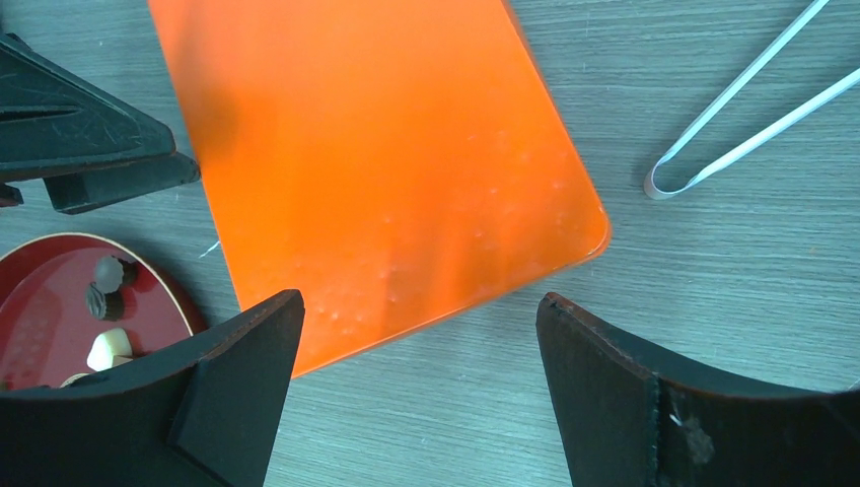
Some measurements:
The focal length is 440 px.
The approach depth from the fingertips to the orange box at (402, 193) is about 3 inches.
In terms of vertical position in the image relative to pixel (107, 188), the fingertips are further down.
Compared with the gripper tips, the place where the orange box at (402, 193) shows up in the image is higher.
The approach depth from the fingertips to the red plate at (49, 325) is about 4 inches.
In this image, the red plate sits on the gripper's left.
